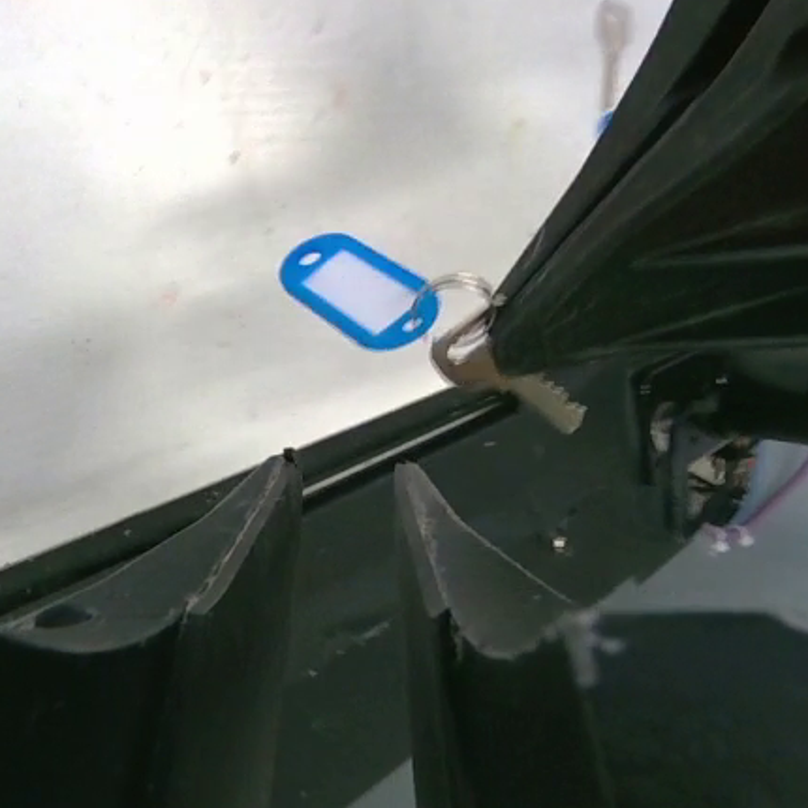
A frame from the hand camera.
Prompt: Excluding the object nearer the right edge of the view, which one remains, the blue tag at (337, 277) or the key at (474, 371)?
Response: The blue tag

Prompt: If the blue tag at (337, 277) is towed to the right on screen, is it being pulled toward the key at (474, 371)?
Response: Yes

